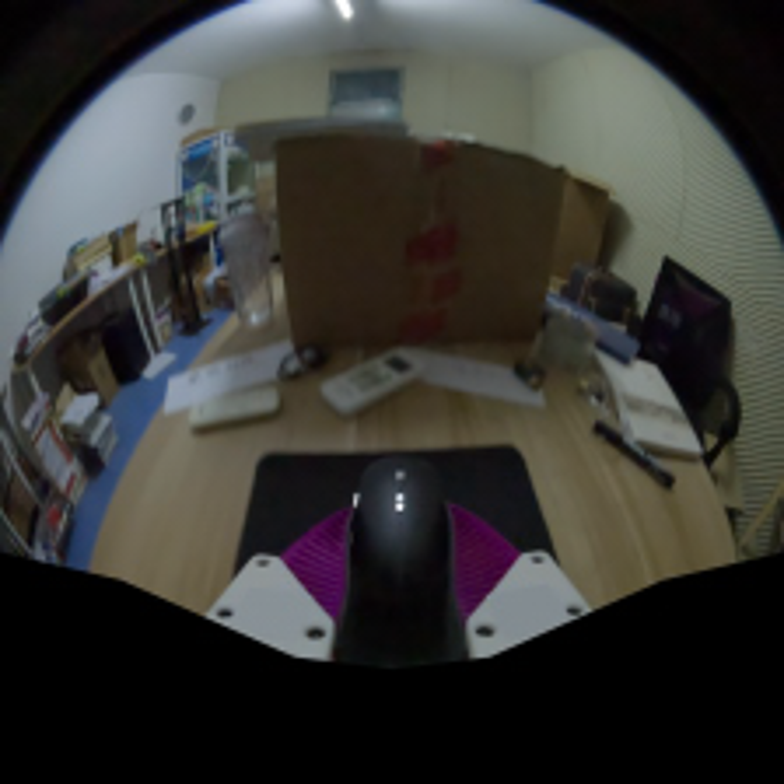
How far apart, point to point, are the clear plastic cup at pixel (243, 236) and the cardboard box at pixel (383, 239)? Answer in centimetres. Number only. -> 23.4
